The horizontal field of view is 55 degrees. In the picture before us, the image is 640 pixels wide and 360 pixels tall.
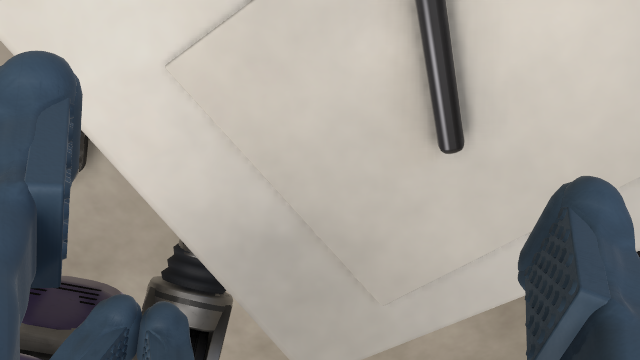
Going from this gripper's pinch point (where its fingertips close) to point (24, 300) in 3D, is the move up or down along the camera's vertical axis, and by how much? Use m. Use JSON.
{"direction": "down", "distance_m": 0.020}

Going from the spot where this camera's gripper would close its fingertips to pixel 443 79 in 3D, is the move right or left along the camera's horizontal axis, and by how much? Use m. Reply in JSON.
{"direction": "right", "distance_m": 0.064}

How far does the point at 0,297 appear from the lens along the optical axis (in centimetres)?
7.5

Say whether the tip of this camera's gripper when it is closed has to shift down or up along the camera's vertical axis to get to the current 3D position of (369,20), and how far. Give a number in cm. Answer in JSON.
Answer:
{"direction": "up", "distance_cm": 8.1}

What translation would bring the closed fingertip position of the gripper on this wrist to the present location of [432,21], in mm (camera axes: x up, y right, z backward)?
(76, 55, -167)

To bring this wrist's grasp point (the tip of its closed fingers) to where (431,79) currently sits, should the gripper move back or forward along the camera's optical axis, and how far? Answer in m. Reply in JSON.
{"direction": "forward", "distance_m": 0.186}

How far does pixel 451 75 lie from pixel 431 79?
0.010m

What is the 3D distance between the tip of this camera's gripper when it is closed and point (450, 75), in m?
0.203

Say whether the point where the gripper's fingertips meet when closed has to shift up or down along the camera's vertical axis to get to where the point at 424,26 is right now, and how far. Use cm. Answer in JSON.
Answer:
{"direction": "up", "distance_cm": 7.4}

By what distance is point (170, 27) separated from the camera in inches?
12.71

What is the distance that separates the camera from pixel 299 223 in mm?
393

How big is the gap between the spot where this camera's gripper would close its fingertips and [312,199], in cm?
24.4

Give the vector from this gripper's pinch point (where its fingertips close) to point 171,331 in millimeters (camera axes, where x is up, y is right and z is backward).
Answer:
(-56, -53, -83)

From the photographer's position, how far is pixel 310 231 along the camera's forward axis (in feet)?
1.301

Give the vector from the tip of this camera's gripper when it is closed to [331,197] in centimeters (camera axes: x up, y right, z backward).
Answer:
(-1.3, 0.7, -24.3)

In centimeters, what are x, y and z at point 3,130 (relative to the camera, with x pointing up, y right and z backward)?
(0.8, -5.2, -10.1)

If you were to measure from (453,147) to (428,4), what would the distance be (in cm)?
8.3

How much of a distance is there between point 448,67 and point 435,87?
0.041ft

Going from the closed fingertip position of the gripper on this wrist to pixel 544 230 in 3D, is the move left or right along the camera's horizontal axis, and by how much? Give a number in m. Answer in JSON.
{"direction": "right", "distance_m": 0.049}

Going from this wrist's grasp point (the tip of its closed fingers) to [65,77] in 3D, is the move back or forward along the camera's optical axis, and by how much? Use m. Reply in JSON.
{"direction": "back", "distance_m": 0.022}
